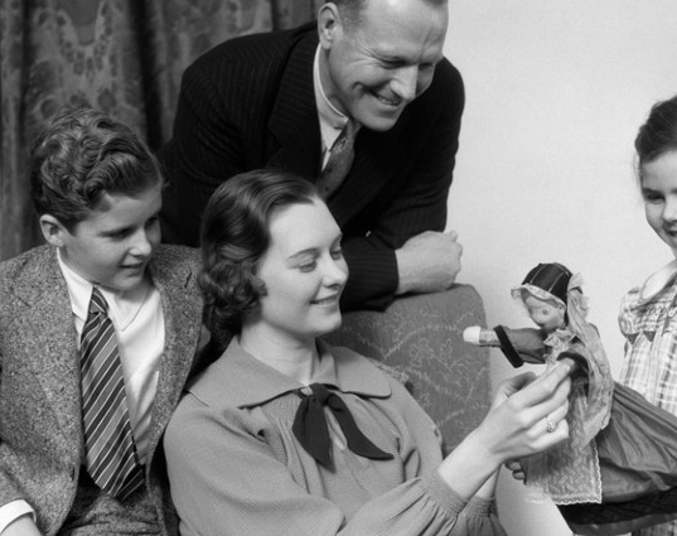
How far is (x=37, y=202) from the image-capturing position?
2318 millimetres

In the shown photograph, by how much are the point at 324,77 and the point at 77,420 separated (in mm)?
925

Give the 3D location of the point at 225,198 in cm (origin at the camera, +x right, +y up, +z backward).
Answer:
(-22, 13, -237)

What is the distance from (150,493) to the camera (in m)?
2.27

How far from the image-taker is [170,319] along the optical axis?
2374mm

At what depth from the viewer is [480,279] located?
3.81 meters

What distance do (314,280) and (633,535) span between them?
2.58ft

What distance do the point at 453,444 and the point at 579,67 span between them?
1.45m

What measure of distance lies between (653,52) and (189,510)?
7.03ft

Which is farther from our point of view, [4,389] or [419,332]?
[419,332]

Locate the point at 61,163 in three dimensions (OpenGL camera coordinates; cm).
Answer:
(-50, 19, -226)

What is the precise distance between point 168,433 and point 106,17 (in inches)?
59.2

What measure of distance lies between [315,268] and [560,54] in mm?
1682

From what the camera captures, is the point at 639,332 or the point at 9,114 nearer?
the point at 639,332

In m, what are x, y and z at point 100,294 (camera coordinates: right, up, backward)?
(-0.45, -0.05, -2.35)

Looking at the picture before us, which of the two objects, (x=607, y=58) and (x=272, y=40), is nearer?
(x=272, y=40)

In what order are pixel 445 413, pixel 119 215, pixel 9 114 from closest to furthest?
pixel 119 215 < pixel 445 413 < pixel 9 114

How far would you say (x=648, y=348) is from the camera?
240 centimetres

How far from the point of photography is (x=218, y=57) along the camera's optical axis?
8.99 feet

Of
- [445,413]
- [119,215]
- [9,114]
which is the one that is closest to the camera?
[119,215]

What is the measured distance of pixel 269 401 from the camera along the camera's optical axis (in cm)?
229

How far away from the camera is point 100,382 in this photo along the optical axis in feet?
7.50

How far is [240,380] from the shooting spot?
2300 mm
